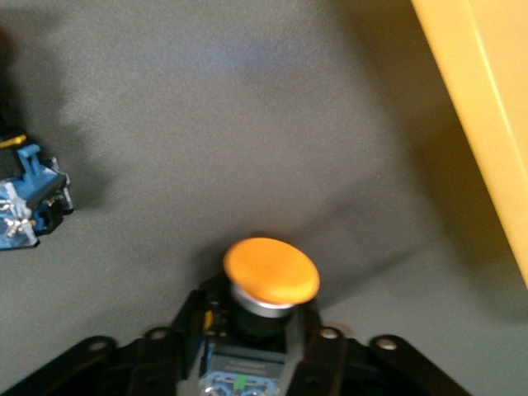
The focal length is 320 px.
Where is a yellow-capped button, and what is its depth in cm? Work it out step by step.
Pixel: (270, 268)
Edges: (230, 250), (316, 293)
Size in the image = √((316 − 230)² + (293 − 250)²) = 96 px
True size ≈ 4.0 cm
Depth = focal length × true size / size in the image = 320 × 4.0 / 96 = 13.3 cm
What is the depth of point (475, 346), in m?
0.194
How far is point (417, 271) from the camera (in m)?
0.169
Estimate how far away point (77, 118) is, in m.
0.124
